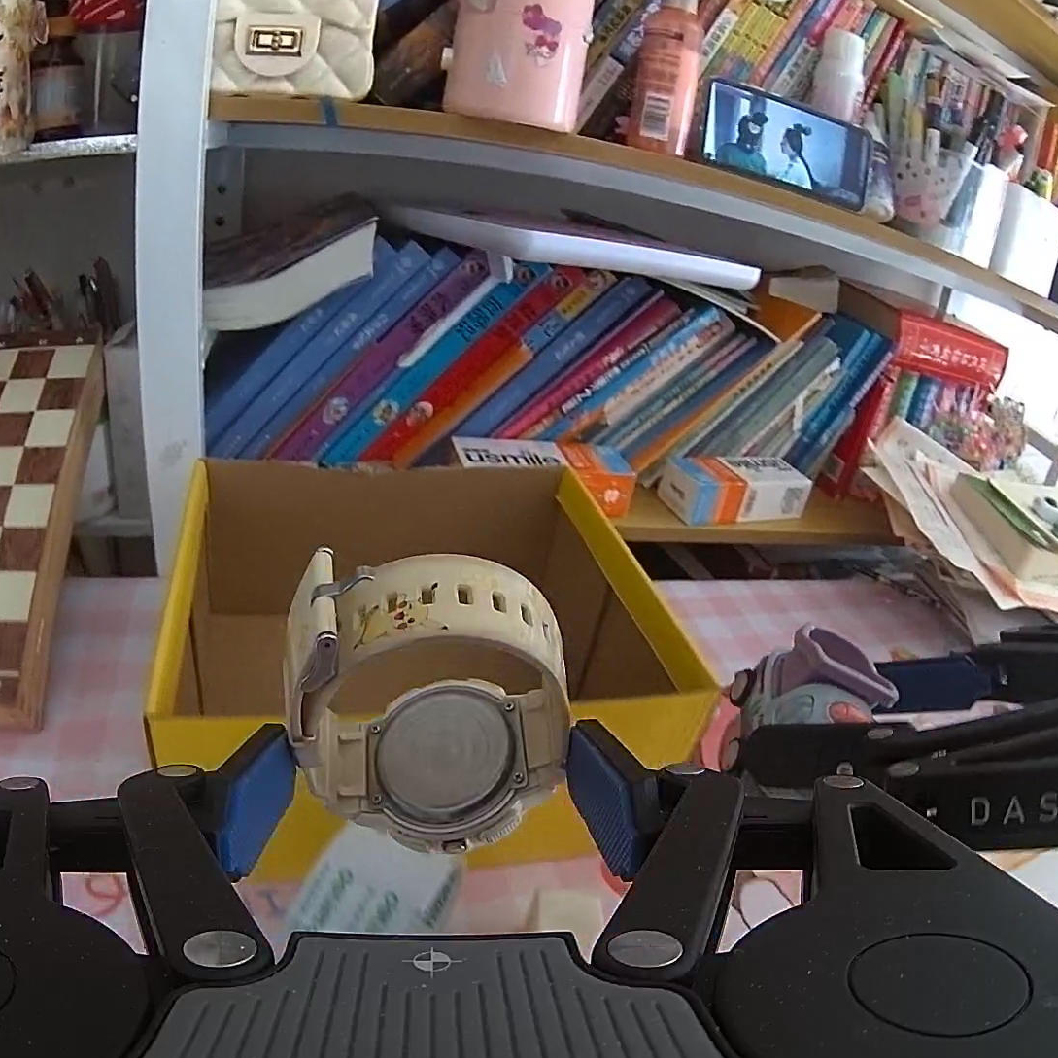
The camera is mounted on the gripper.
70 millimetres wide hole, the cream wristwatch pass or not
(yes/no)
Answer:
yes
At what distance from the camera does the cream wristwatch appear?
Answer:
132 millimetres
